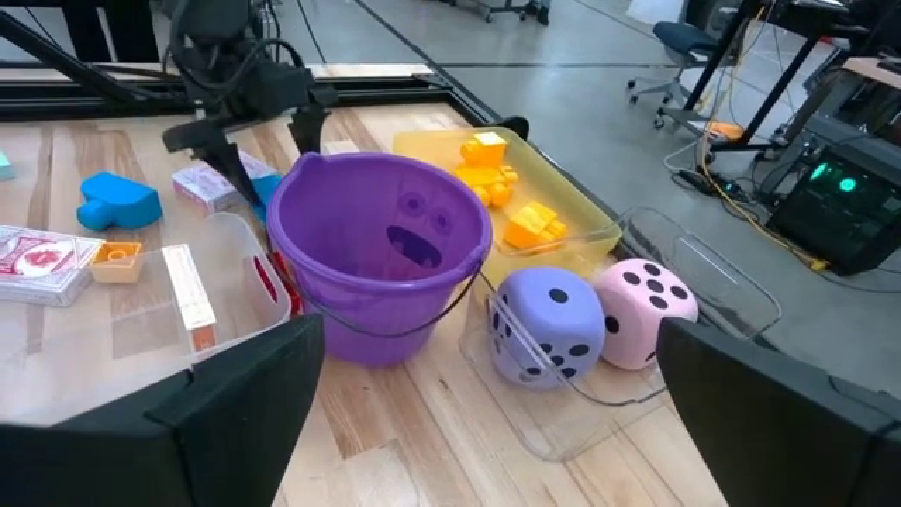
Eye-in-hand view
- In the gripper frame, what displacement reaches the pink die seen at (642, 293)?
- Right 164mm, down 123mm, forward 282mm
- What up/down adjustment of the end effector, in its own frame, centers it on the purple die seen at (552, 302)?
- Down 114mm
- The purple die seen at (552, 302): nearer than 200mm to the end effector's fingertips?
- No
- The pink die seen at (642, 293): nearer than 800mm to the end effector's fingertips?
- Yes
